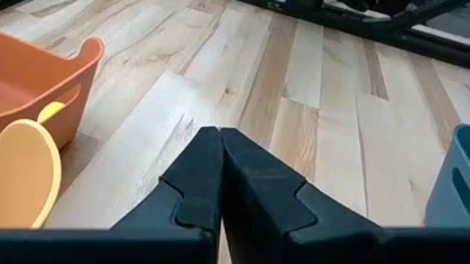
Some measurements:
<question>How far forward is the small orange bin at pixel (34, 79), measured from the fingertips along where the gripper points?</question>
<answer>Approximately 251mm.</answer>
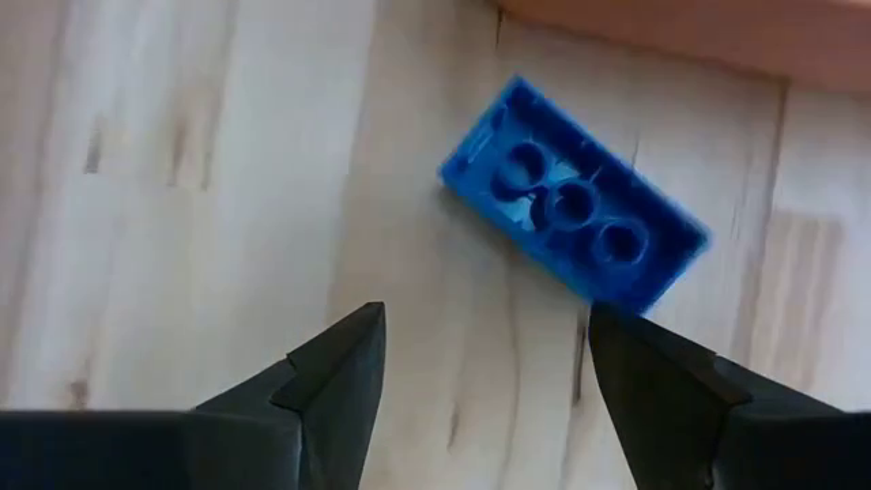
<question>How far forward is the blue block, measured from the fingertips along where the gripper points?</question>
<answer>Approximately 16mm.</answer>
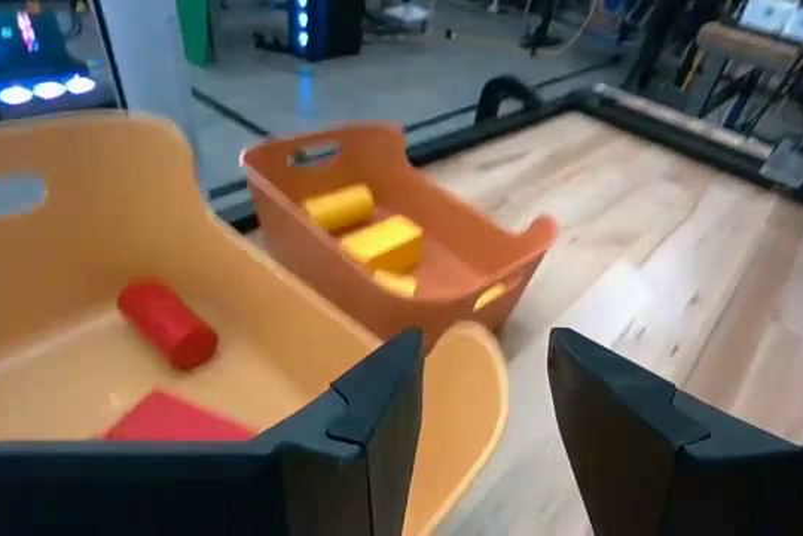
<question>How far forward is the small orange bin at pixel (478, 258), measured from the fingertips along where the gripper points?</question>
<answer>Approximately 266mm.</answer>
